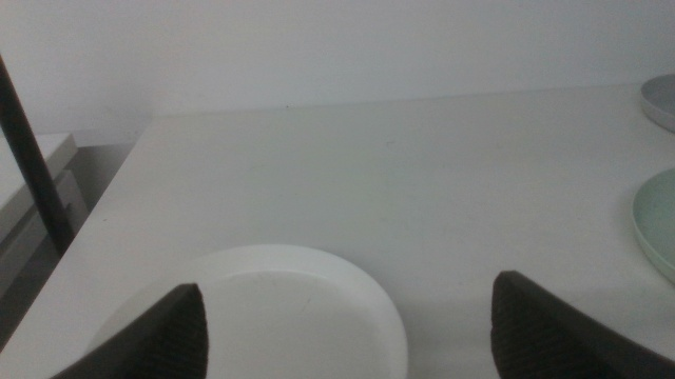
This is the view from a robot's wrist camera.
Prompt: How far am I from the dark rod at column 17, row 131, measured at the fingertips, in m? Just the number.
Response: 0.363

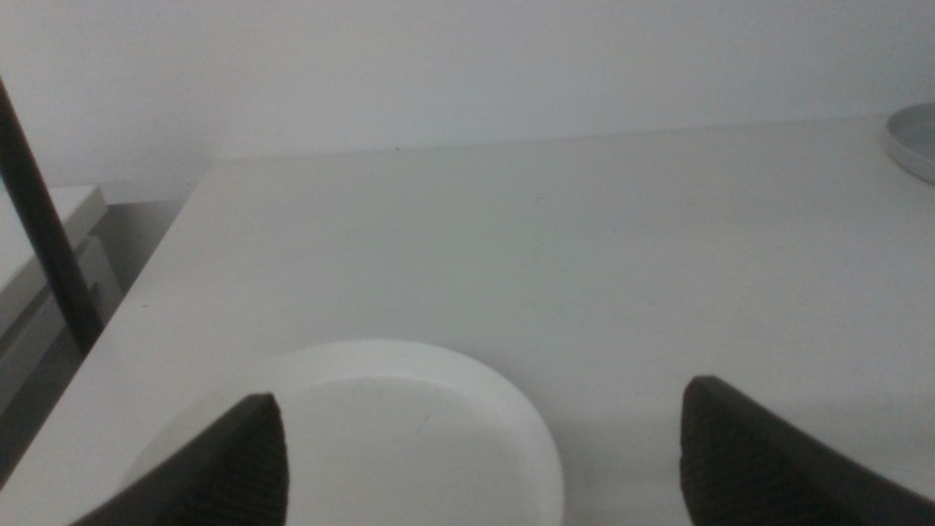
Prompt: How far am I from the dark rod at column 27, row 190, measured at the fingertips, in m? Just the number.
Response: 0.364

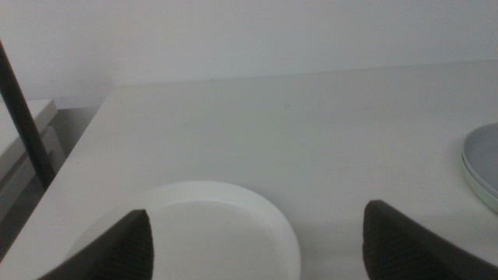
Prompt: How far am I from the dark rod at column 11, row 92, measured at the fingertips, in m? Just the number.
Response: 0.362

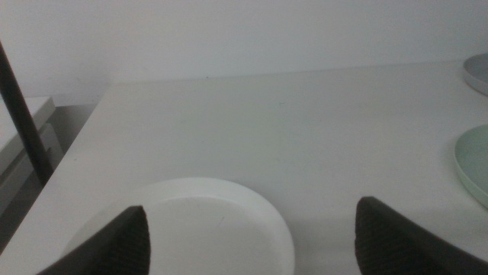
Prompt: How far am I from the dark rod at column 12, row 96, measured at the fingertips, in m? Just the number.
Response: 0.362

